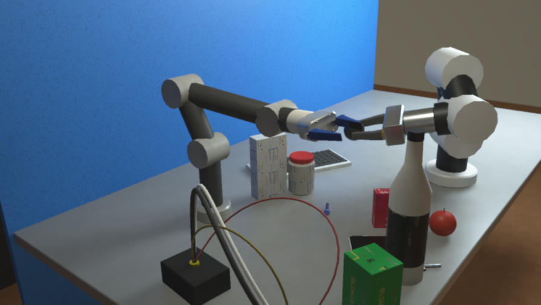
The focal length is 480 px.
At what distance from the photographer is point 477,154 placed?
156.0 cm

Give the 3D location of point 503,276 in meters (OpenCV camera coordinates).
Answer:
(1.055, 0.563, 2.175)

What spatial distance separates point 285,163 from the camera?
4.210 ft

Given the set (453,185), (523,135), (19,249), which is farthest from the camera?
(523,135)

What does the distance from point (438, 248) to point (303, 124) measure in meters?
0.413

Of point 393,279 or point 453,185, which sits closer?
point 393,279

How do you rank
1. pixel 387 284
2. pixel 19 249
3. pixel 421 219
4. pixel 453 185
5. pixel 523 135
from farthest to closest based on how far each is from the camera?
pixel 523 135 → pixel 453 185 → pixel 19 249 → pixel 421 219 → pixel 387 284

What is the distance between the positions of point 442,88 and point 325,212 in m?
0.445

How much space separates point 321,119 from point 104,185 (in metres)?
0.688

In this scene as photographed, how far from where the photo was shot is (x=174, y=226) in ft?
3.795

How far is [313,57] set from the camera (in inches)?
77.37

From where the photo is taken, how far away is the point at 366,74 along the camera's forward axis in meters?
2.350

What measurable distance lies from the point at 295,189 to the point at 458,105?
46.1 cm

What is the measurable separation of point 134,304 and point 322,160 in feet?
2.539

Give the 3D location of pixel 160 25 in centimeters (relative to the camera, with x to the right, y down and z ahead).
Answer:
(-30.9, -35.4, 134.5)

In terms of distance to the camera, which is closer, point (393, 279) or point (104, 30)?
point (393, 279)

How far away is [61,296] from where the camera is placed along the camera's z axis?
1281 mm

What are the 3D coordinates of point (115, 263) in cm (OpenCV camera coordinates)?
(-32.6, 23.4, 101.1)

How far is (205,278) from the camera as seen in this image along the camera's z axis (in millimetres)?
874

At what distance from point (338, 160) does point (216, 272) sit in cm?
70.1

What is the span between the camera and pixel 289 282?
3.082ft

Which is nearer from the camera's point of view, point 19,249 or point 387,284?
point 387,284

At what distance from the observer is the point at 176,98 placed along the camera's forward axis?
1.100 m
